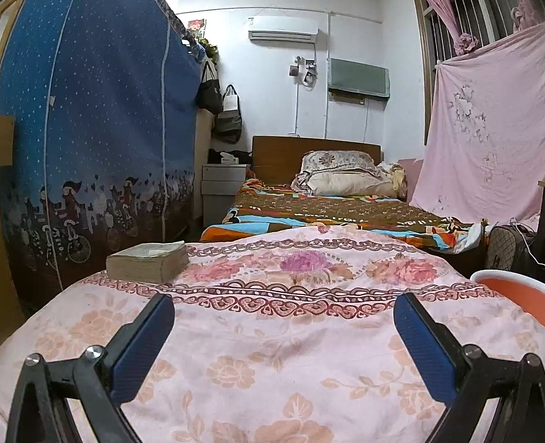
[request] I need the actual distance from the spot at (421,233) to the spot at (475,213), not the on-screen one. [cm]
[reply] About 59.4 cm apart.
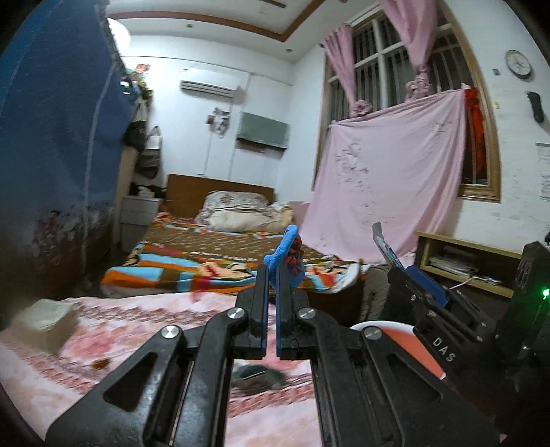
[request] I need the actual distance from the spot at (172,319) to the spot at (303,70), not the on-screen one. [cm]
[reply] About 328.3 cm apart.
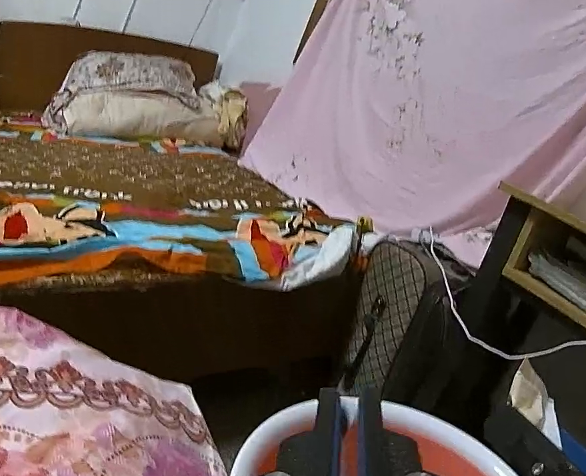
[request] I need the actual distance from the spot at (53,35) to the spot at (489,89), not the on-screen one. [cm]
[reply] About 215.9 cm apart.
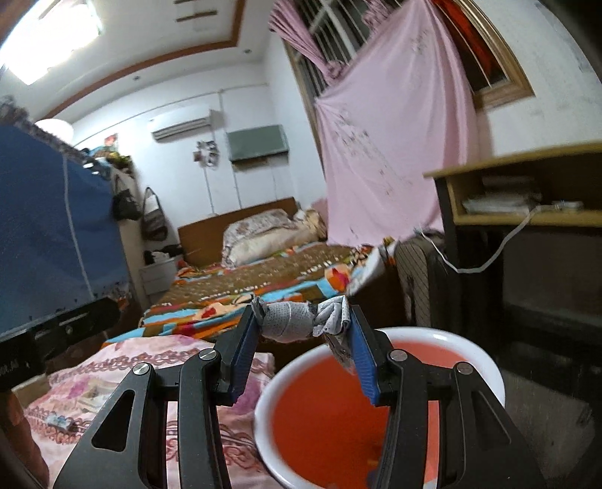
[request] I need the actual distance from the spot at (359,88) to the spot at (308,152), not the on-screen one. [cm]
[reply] About 101.4 cm apart.
